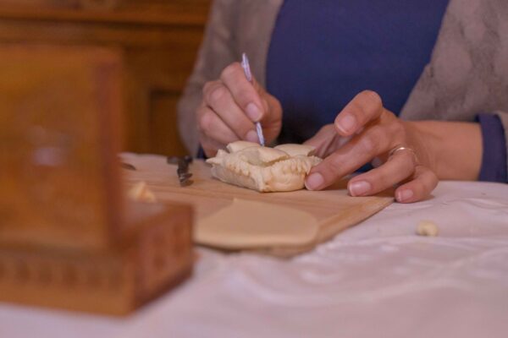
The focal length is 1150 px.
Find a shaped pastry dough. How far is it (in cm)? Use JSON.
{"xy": [264, 166], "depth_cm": 95.2}
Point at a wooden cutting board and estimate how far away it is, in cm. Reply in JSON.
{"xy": [223, 194], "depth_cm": 92.5}
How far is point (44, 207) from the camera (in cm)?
65.0
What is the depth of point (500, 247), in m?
0.809
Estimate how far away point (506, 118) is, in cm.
110.5
